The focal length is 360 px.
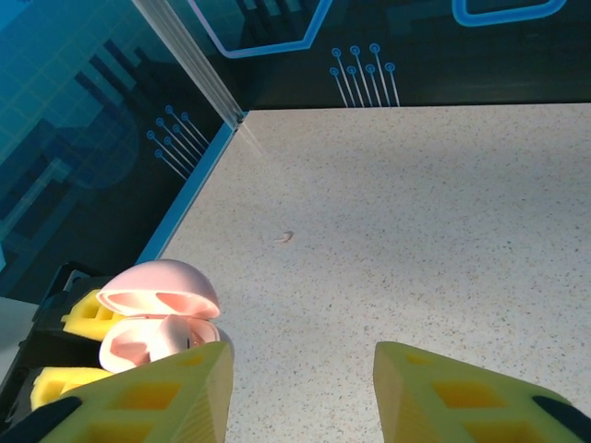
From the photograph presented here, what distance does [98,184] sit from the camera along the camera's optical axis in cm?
69.5

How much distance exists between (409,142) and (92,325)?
0.59 metres

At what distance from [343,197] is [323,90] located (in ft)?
0.84

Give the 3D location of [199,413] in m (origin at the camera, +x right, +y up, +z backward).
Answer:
(-0.018, -0.036, -0.068)

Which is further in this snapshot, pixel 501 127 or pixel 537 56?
pixel 501 127

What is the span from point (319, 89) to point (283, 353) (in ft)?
1.70

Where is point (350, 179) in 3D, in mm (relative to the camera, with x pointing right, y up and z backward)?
(95, 81, -642)

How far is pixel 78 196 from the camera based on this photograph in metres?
0.67

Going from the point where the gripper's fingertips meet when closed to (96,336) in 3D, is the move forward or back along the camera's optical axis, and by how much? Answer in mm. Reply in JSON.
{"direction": "forward", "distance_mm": 60}

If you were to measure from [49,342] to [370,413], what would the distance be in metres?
0.38

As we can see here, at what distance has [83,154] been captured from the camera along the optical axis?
2.182ft

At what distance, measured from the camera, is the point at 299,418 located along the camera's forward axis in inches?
18.32

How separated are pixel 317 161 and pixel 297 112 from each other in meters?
0.17

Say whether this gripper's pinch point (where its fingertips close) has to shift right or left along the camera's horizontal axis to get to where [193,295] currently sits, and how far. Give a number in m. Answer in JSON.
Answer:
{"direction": "left", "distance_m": 0.036}

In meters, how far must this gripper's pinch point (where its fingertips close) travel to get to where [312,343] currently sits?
0.44

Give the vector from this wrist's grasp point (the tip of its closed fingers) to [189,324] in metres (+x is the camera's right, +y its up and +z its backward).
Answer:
(-0.039, 0.000, -0.033)

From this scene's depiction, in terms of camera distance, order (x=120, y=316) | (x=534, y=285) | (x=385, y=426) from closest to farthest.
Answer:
(x=385, y=426)
(x=120, y=316)
(x=534, y=285)

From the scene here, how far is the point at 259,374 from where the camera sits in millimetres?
520

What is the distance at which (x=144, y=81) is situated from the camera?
73.7 centimetres

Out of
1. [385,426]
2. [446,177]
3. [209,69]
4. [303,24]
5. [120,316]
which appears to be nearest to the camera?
[385,426]

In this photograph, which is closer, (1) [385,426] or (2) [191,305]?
(1) [385,426]

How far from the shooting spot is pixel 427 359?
0.257 ft

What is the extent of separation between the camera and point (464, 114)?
2.011ft

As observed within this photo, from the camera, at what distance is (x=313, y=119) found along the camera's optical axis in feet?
2.53

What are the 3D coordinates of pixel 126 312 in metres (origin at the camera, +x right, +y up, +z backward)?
(-0.066, -0.034, -0.139)

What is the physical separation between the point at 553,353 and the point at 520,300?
0.216ft

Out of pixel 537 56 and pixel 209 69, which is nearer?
pixel 537 56
